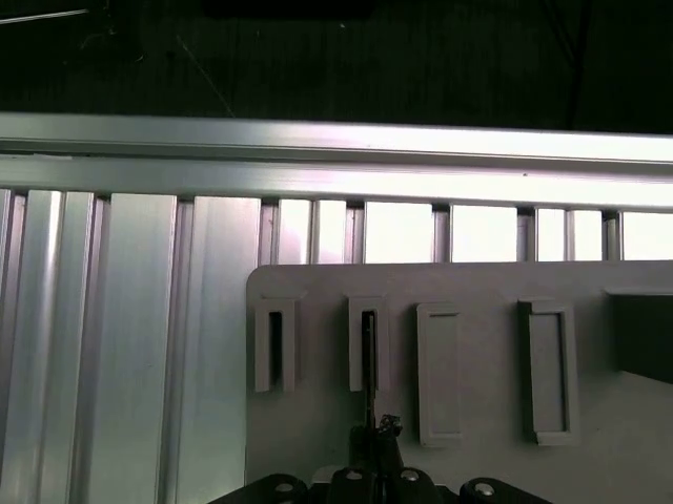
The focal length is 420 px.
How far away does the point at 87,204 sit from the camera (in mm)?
190

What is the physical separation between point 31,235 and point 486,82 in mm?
1027

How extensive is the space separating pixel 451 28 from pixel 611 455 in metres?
1.049

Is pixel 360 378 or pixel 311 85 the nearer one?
pixel 360 378

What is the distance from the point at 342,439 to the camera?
17.8 cm

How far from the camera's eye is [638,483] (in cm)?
17.8

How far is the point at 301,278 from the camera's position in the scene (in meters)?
0.181

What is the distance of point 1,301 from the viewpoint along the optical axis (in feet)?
0.611

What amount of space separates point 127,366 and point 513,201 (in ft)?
0.626

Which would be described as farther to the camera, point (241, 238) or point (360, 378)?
point (241, 238)

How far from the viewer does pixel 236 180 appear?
7.49 inches

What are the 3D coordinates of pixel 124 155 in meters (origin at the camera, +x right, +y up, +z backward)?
(-0.099, 0.047, -0.192)

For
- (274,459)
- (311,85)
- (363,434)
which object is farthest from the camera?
(311,85)

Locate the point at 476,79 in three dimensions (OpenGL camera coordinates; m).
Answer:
(0.335, 0.425, -0.989)

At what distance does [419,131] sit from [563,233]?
0.267ft

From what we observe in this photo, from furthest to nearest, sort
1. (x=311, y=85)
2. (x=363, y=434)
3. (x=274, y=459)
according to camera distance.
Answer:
(x=311, y=85) → (x=274, y=459) → (x=363, y=434)

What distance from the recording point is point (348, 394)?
17.9 cm

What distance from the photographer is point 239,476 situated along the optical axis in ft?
0.600

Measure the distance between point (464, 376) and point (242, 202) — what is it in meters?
0.125

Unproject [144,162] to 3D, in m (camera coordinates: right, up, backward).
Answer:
(-0.089, 0.044, -0.191)

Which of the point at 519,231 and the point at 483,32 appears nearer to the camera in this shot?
the point at 519,231

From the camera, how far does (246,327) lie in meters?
0.185

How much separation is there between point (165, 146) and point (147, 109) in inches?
36.53
